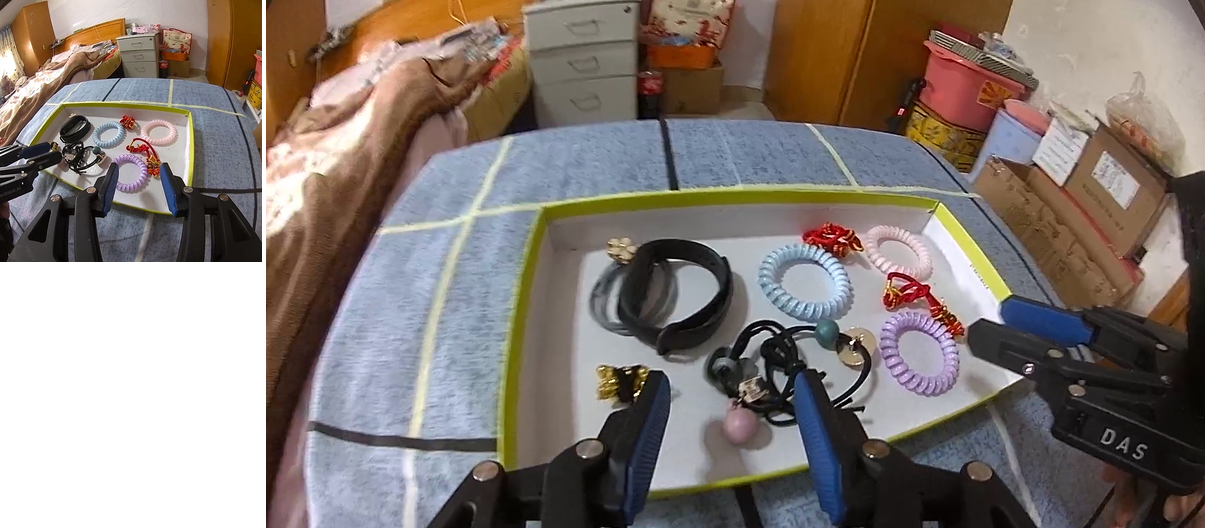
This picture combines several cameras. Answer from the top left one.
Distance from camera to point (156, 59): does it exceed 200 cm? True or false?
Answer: false
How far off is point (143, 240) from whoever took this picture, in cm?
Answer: 9.8
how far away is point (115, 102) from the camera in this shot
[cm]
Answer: 27.6
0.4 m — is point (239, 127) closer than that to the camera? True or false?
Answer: true
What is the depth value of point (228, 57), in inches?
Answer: 21.8
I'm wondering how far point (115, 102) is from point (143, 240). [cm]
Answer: 26.4
